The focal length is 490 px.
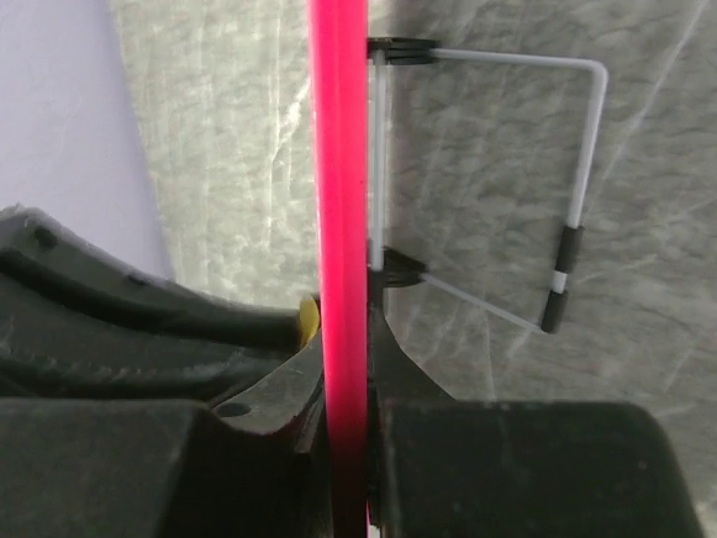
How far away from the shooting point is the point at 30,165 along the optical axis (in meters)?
0.655

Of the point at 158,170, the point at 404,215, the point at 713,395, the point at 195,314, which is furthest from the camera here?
the point at 158,170

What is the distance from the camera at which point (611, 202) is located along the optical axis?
0.791 feet

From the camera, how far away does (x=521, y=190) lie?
277 mm

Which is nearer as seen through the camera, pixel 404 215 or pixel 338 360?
pixel 338 360

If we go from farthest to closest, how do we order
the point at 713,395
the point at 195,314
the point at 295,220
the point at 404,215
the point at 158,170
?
the point at 158,170 → the point at 295,220 → the point at 404,215 → the point at 713,395 → the point at 195,314

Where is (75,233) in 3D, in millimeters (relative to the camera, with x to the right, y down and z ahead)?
(-409, -51, 710)

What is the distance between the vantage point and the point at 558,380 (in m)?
0.300

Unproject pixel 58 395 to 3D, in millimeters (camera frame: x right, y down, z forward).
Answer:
(-89, 38, 147)

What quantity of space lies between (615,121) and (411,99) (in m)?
0.132

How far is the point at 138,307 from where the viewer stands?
170mm

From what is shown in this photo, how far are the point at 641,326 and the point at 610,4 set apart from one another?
0.160m

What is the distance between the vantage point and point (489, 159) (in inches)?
11.28

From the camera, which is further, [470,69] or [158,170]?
[158,170]

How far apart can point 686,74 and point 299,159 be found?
0.301 metres

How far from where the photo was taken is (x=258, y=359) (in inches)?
7.07

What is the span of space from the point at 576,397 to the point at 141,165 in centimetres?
68.3

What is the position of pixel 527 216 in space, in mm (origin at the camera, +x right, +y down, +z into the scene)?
(99, -31, 279)

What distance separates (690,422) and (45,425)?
29.6cm

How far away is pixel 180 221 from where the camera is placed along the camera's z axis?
68.7 cm

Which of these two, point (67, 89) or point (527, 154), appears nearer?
point (527, 154)

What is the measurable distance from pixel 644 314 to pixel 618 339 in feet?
0.074

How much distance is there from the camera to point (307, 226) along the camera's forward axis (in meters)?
0.453
